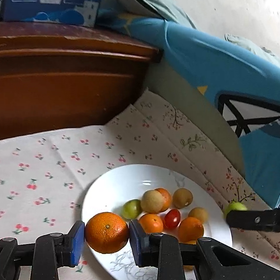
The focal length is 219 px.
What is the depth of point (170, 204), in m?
0.27
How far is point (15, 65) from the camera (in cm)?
26.2
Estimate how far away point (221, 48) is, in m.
0.25
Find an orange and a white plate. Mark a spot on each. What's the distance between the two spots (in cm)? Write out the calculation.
Orange: at (106, 232), depth ~ 13.5 cm
White plate: at (108, 184), depth ~ 28.9 cm
Difference in the image plane ~ 2.2 cm
Depth difference = 28.9 - 13.5 = 15.4 cm
Total distance = sqrt(difference in the image plane**2 + depth difference**2) = sqrt(2.2**2 + 15.4**2) = 15.6 cm
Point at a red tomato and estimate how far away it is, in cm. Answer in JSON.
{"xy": [172, 217], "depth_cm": 25.8}
